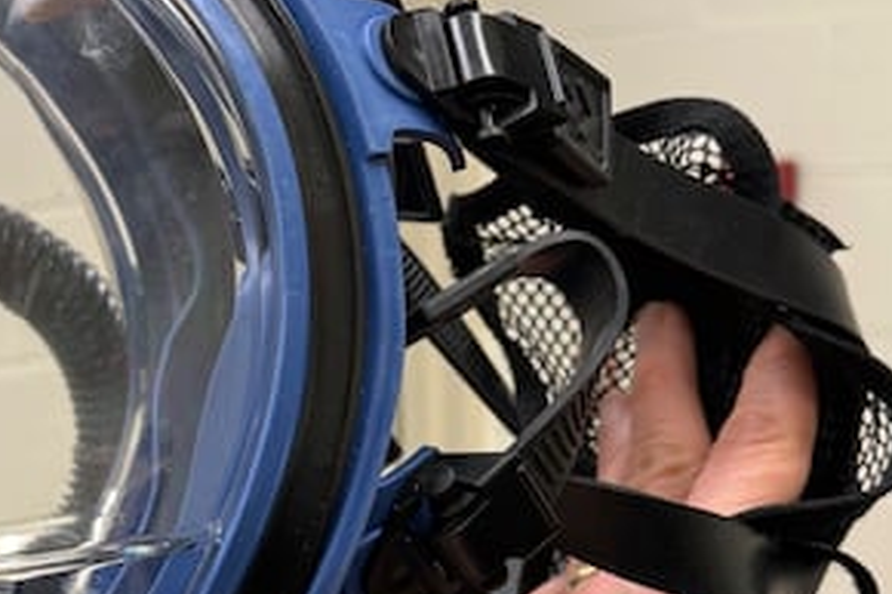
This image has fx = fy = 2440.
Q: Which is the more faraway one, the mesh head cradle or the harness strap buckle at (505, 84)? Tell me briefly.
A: The mesh head cradle is the more distant one.
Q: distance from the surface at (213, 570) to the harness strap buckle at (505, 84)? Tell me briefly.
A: About 10.8 centimeters.
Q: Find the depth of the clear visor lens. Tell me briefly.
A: Maybe 52.8 centimeters.
